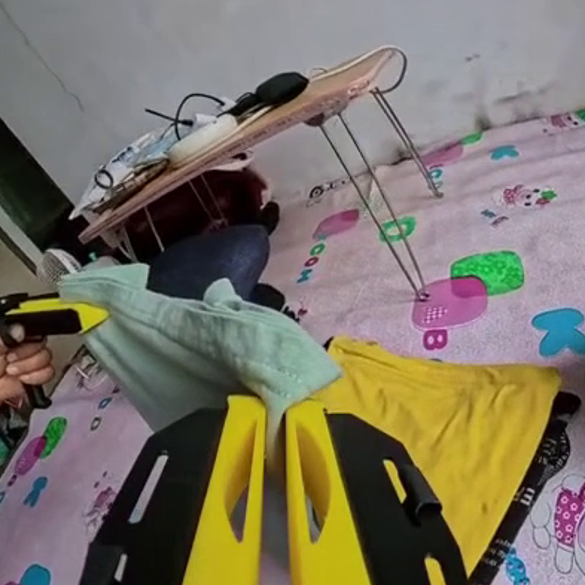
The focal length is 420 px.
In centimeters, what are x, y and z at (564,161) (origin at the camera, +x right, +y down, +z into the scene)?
(84.0, -45.1, 115.5)

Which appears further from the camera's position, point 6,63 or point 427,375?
point 6,63

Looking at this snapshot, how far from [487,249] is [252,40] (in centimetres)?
124.0

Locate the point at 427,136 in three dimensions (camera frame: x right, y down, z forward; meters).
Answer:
(0.540, -0.650, 1.637)

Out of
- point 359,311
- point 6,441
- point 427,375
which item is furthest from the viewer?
point 6,441

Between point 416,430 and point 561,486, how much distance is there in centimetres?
24.9

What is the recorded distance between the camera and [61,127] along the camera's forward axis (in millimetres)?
1977

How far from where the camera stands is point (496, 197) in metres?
1.18

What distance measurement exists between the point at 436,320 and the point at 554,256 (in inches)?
12.77

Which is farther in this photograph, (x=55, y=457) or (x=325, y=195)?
(x=325, y=195)

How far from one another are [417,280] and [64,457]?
1.19m

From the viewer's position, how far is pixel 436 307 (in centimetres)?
91.9

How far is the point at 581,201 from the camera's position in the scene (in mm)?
973

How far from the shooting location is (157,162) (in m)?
1.14

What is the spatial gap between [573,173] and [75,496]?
1724 mm

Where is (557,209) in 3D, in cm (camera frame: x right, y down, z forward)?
(69.4, -25.2, 99.7)

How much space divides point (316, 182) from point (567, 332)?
1.36 meters

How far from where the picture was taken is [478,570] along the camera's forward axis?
42.7 centimetres

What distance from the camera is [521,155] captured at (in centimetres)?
130.4

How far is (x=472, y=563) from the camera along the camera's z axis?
0.43 m

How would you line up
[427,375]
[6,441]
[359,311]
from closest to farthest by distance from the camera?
[427,375], [359,311], [6,441]

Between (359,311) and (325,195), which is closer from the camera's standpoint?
(359,311)

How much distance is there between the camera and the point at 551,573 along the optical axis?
39.0 centimetres
